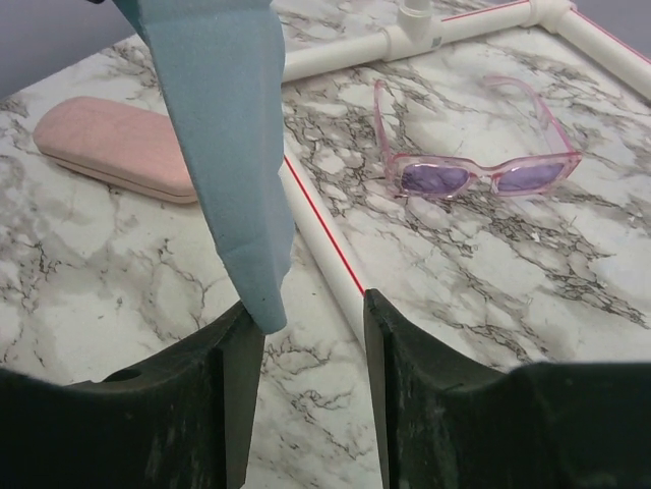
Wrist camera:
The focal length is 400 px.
Give me the range from the camera to the point at column 264, row 388. Answer: Looks like 9.3 inches.
whats closer to the camera the point at column 489, row 198 or the point at column 472, row 455 Answer: The point at column 472, row 455, I think.
Which sits in front relative to the camera, the point at column 419, row 113 or the point at column 602, row 347? Answer: the point at column 602, row 347
What's the z-distance of the point at column 301, row 393 from the camera? Answer: About 9.3 inches.
